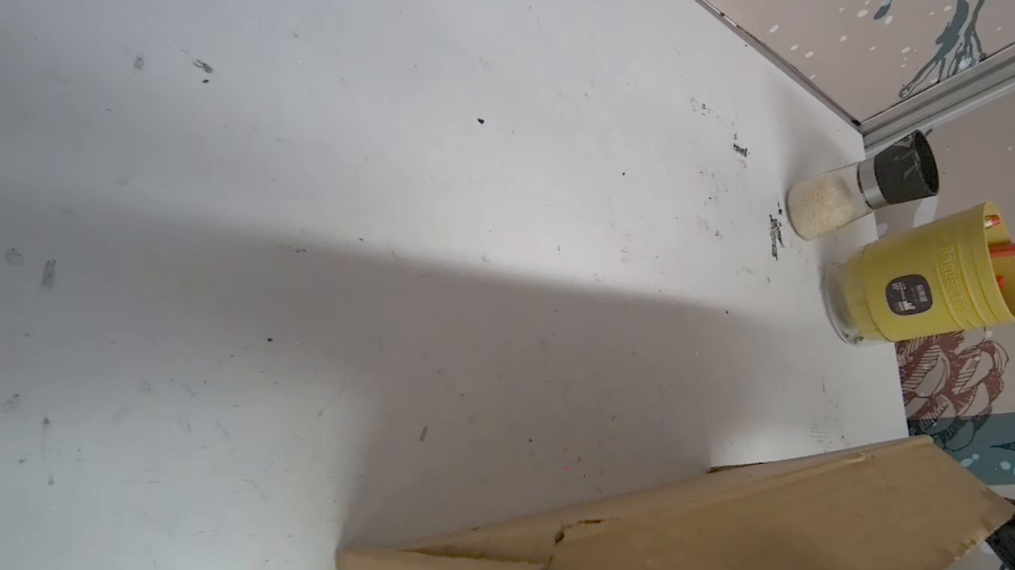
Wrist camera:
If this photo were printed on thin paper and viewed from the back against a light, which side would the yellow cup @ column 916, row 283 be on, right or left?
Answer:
Left.
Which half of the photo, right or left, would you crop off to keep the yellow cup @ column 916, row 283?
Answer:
Left.
